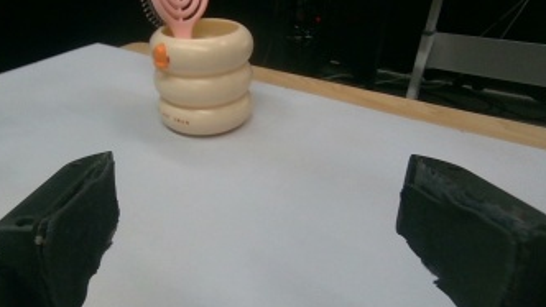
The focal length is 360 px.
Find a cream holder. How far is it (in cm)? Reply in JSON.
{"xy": [203, 74], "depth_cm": 33.1}
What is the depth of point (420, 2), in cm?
170.4
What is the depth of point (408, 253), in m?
0.236
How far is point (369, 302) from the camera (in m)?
0.208
